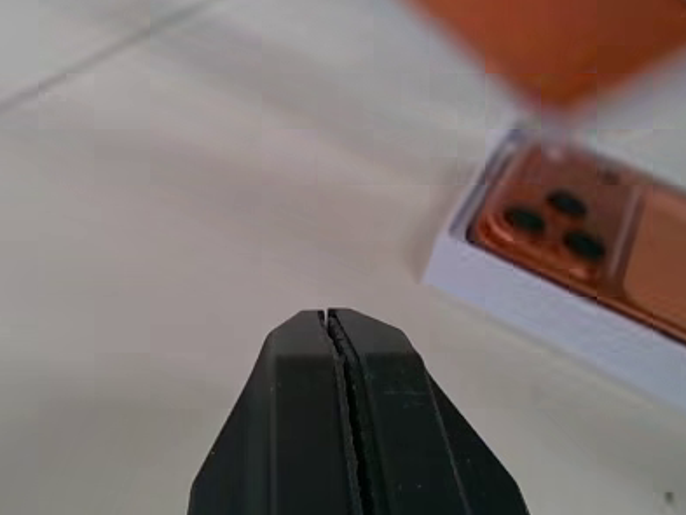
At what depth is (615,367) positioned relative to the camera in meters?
0.184

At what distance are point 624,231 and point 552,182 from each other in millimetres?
24

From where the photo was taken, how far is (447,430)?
70 mm

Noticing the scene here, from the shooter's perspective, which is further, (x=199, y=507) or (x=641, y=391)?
(x=641, y=391)

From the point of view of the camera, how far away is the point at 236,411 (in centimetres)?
7.3

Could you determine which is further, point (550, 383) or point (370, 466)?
point (550, 383)

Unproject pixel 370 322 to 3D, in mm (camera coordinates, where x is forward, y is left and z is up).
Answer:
(90, -3, -8)

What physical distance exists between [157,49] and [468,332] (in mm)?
148

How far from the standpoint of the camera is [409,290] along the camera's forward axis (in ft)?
0.609

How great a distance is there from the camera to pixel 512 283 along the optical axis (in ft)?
0.609

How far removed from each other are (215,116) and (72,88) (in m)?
0.047

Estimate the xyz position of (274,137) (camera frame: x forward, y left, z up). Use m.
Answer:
(0.220, 0.022, 0.038)

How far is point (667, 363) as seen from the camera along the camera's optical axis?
183 mm

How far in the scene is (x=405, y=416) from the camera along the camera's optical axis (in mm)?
70

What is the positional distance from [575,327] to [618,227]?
0.130 ft

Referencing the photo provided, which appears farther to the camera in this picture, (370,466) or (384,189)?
(384,189)

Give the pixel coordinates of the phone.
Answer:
[681, 269]

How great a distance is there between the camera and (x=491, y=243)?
18.9 centimetres
